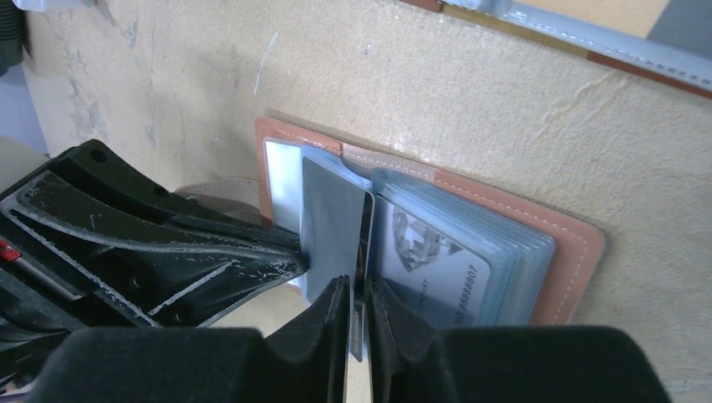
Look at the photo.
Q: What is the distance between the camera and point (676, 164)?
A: Maybe 9.3 cm.
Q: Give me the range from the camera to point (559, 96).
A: Its depth is about 10.4 cm.
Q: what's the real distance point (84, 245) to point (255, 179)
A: Roughly 8.8 cm in a straight line.
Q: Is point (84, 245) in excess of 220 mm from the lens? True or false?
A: False
